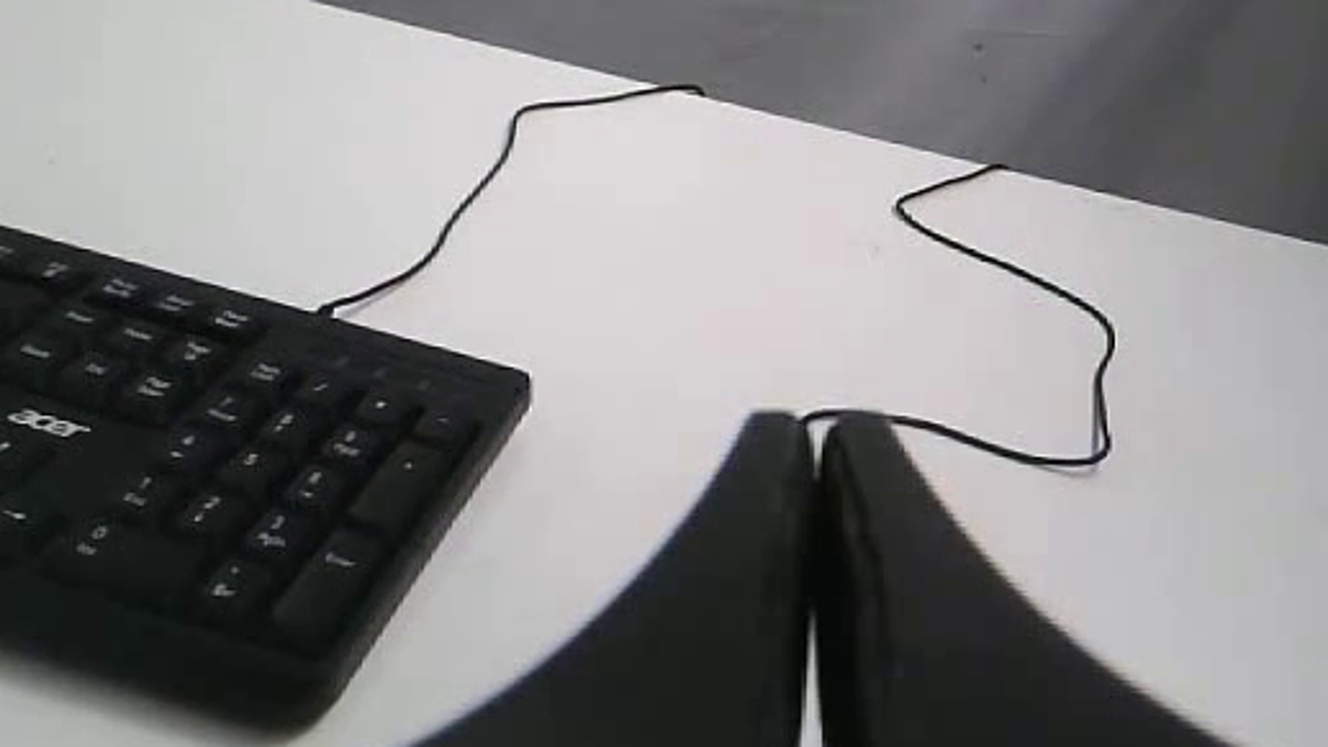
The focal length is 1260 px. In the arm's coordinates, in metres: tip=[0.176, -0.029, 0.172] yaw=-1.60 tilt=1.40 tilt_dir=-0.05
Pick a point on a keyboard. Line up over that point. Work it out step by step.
Keyboard: pixel (227, 473)
Going straight down, the gripper lands: below the image
Offset right in the image ≈ -0.126 m
Offset up in the image ≈ 0.179 m
Image right, in the arm's axes = (cos(yaw), sin(yaw)) = (cos(-1.60), sin(-1.60)) = (-0.029, -1.000)
Image up, in the arm's axes = (-sin(yaw), cos(yaw)) = (1.000, -0.029)
Move = offset right × image right + offset up × image up = -0.126 × (-0.029, -1.000) + 0.179 × (1.000, -0.029) = (0.183, 0.121) m
Target = tip + move = (0.176, -0.029) + (0.183, 0.121) = (0.359, 0.092) m
Distance to move = √(0.183² + 0.121²) = 0.219 m
Lined up before the move (within 0.02 m)? 0.219 ≥ 0.02, so no
